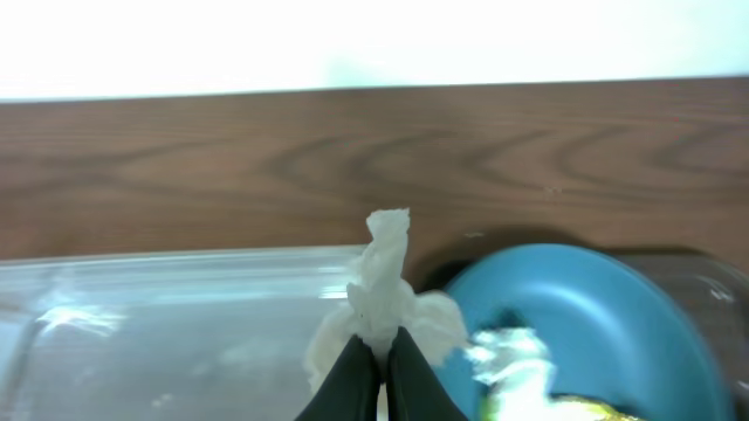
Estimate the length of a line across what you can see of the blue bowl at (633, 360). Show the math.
Real size ≈ 11.0 cm
Edge pixels: (560, 393), (645, 280)
Size in pixels = sqrt((645 - 560)^2 + (393 - 280)^2) = 141 px
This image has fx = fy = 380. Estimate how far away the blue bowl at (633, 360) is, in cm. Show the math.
Depth = focal length * real size / size in pixels = 380 * 11.0 / 141 = 29.6 cm
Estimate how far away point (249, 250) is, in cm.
35.5
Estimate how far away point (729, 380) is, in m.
0.301
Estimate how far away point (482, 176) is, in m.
0.384
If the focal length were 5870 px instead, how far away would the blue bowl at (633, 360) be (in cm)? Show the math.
Depth = focal length * real size / size in pixels = 5870 * 11.0 / 141 = 457.9 cm
